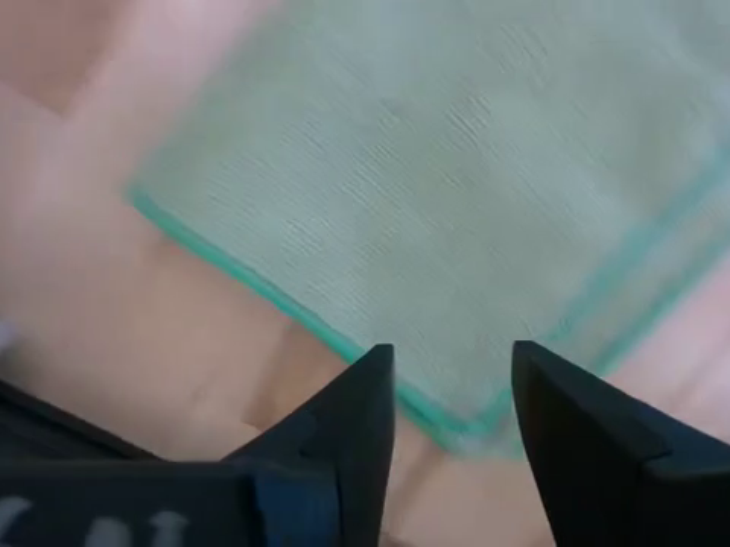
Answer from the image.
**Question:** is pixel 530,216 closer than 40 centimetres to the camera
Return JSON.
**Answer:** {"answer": true}

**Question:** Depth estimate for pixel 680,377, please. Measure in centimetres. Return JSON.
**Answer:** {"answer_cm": 20.8}

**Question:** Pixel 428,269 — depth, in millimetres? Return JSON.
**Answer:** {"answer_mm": 193}

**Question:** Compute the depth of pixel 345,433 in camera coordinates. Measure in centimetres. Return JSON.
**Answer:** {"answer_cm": 6.6}

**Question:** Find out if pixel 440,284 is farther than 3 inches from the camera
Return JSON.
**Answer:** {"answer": true}

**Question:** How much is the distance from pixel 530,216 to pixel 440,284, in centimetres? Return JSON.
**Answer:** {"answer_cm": 4.4}

